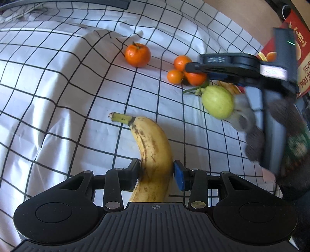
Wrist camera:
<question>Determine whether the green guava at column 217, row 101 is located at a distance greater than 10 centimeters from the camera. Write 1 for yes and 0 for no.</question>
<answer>1</answer>
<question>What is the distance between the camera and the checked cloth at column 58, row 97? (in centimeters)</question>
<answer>15.0 centimeters.</answer>
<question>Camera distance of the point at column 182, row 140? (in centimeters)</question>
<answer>21.1 centimeters.</answer>
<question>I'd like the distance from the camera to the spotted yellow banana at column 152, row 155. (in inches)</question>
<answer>5.1 inches.</answer>
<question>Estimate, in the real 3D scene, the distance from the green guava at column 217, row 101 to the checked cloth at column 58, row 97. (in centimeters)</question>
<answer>24.1 centimeters.</answer>
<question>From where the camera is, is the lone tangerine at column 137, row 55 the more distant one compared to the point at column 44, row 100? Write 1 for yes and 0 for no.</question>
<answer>1</answer>
